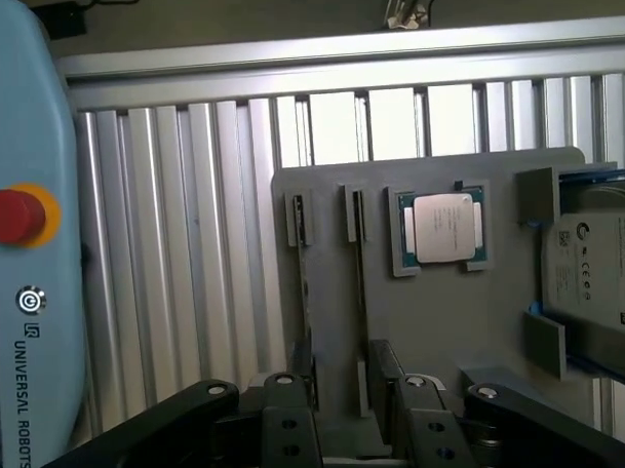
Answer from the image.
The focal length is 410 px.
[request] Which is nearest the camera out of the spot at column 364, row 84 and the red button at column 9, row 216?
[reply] The red button at column 9, row 216.
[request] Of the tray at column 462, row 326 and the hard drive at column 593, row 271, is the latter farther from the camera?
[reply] No.
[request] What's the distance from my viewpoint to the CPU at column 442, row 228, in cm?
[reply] Roughly 25.4 cm.
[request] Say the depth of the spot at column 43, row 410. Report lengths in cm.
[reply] Roughly 23.5 cm.
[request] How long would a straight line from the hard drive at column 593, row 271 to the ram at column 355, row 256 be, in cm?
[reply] Roughly 13.3 cm.
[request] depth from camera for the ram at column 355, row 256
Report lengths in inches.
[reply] Roughly 10.5 in.
